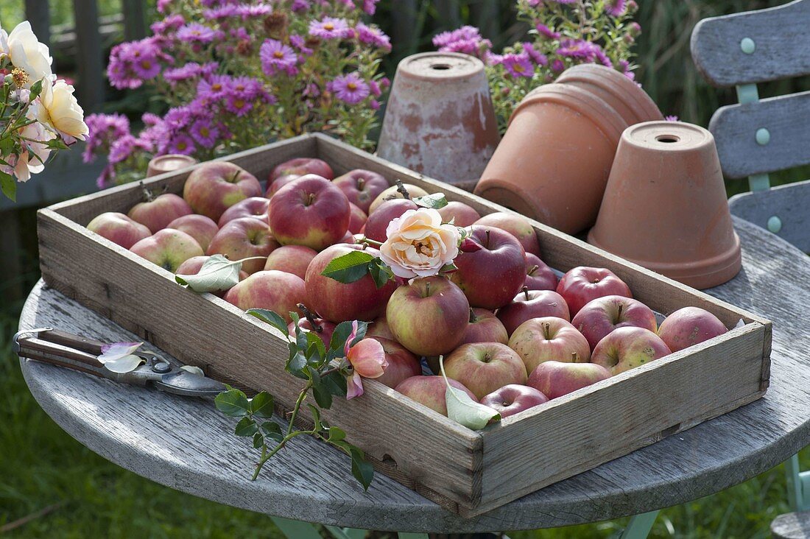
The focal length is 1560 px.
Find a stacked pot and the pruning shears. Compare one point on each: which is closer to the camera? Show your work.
Stacked pot: pixel (565, 146), depth ≈ 153.3 cm
Pruning shears: pixel (90, 363), depth ≈ 130.6 cm
Compare the depths: 130.6 < 153.3
Answer: pruning shears
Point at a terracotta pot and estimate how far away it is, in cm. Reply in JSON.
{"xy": [669, 206], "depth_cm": 144.4}
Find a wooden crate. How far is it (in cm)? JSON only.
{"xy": [390, 412], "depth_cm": 115.2}
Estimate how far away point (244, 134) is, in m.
1.800
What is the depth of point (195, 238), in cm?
145.6
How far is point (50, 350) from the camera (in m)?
1.318
